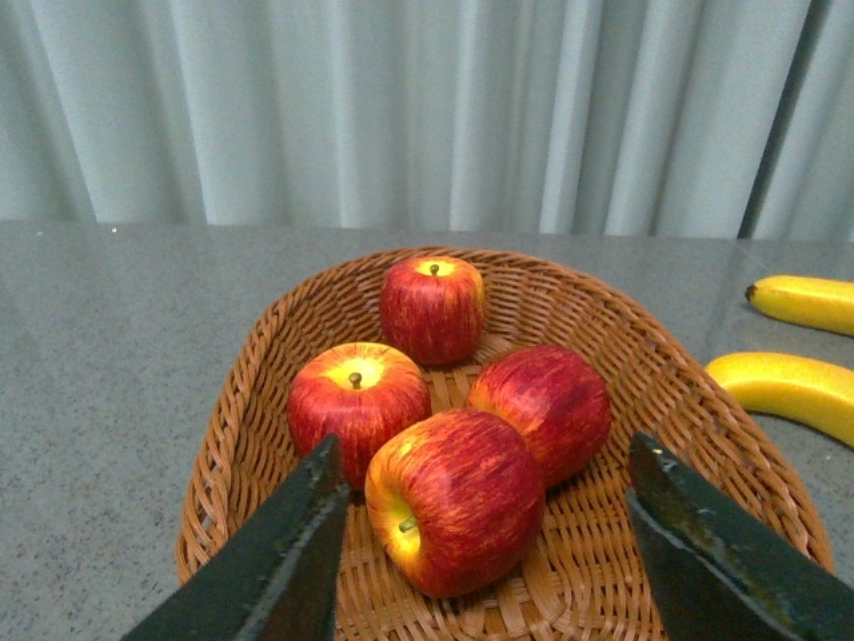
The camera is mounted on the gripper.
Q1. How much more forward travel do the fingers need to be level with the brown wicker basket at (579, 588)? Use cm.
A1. 6 centimetres

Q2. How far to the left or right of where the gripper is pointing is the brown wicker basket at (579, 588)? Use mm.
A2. 57 millimetres to the right

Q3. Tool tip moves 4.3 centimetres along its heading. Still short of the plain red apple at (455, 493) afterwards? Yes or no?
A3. yes

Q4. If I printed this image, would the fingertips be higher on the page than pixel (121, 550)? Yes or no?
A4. yes

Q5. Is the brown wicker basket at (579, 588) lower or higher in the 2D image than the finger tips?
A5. lower

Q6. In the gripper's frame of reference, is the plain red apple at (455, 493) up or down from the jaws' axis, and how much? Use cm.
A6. 8 centimetres down

